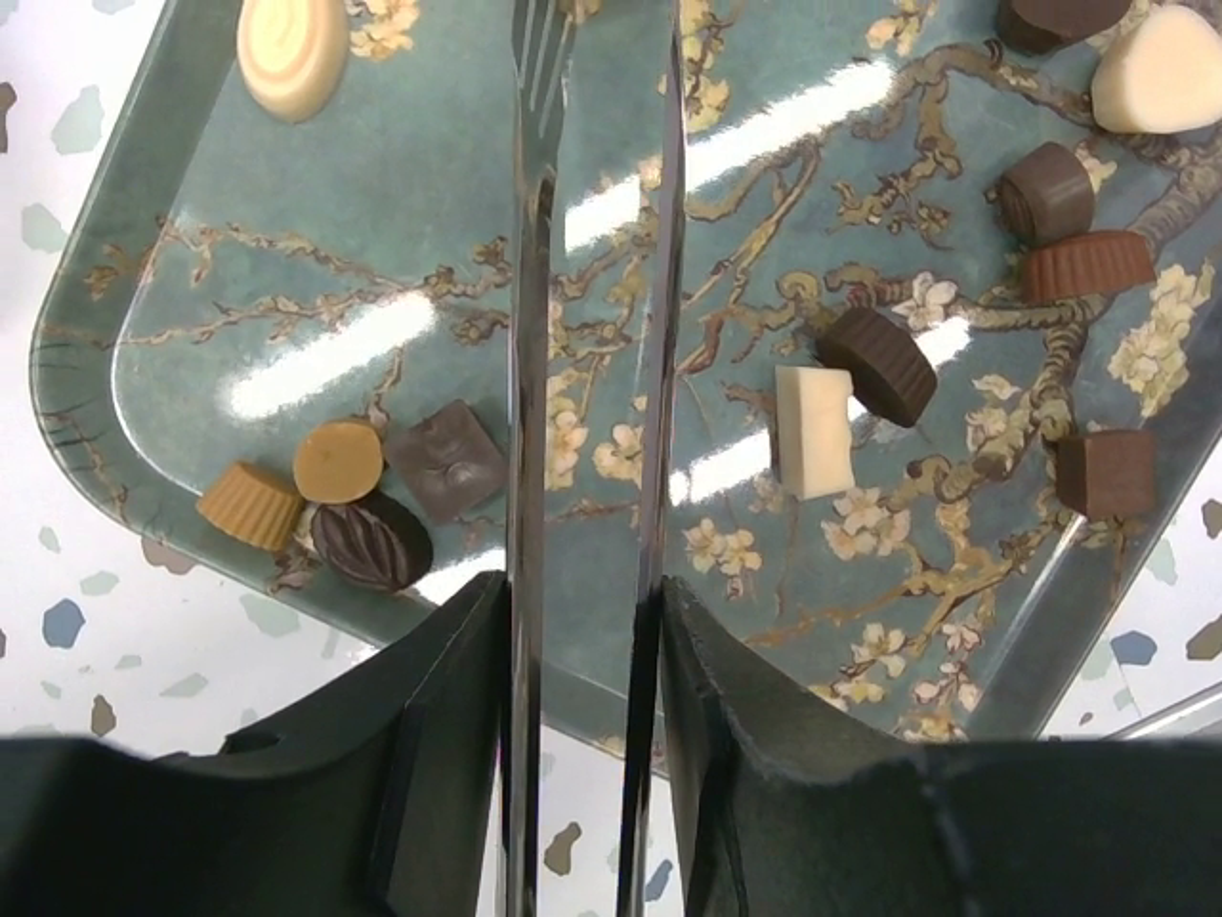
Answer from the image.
Prompt: If a pan meant to centre the cream bar went the right way but far too far, which edge of the view would the cream bar drift toward, right or left?
A: left
B: right
Response: A

Prompt: Is the cream bar lost if only the right half of the frame is kept?
A: no
B: yes
Response: A

